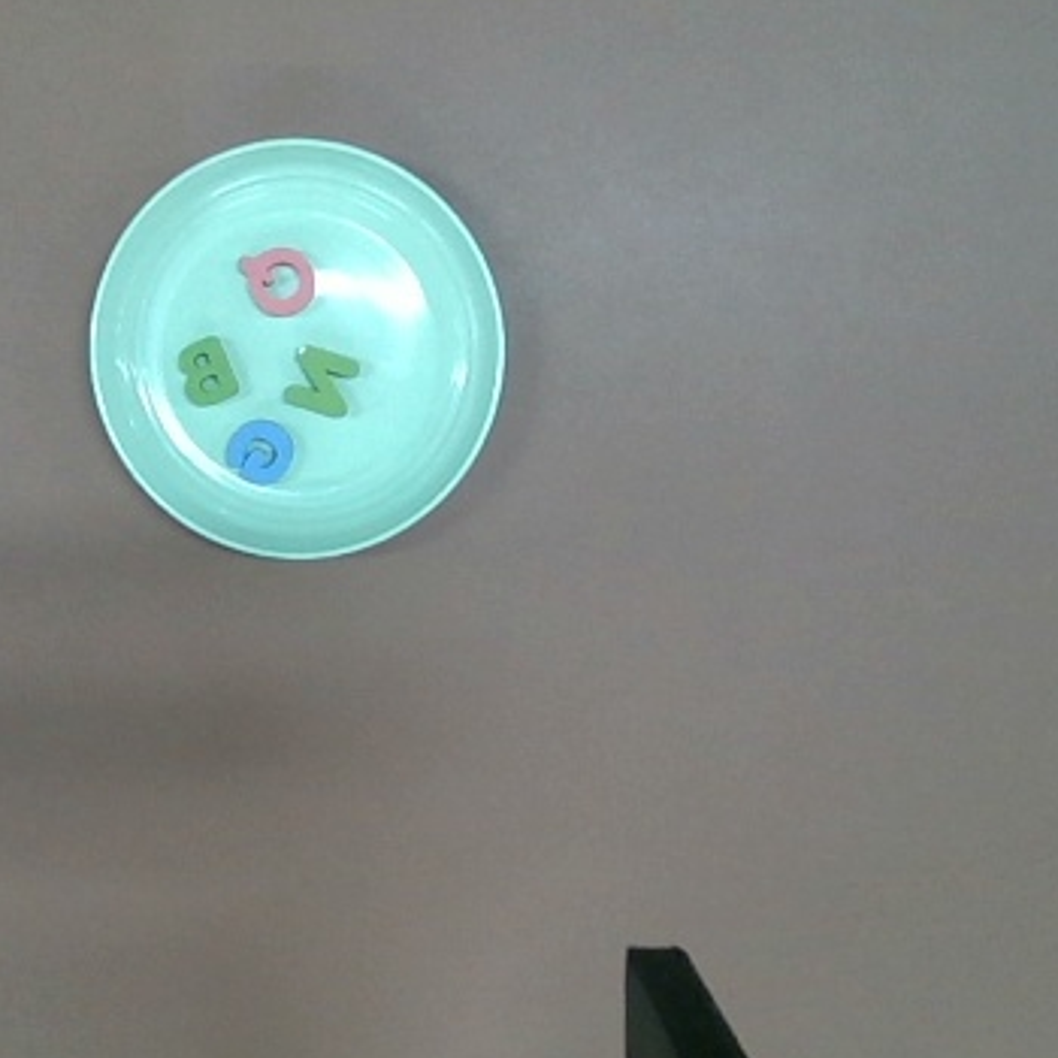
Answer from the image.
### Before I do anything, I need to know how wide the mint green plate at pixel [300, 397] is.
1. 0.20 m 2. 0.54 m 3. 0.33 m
1.

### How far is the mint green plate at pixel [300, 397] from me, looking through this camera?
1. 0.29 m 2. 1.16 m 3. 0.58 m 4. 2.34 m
3.

